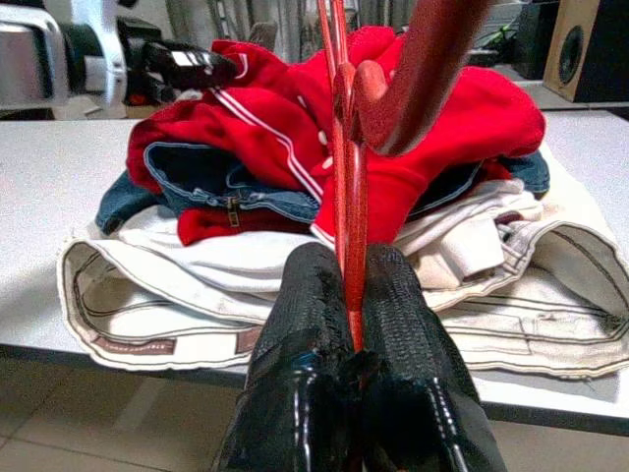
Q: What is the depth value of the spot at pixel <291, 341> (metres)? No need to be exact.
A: 0.06
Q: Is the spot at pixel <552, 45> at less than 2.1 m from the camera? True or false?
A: True.
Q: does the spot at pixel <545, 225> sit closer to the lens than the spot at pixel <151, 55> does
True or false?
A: True.
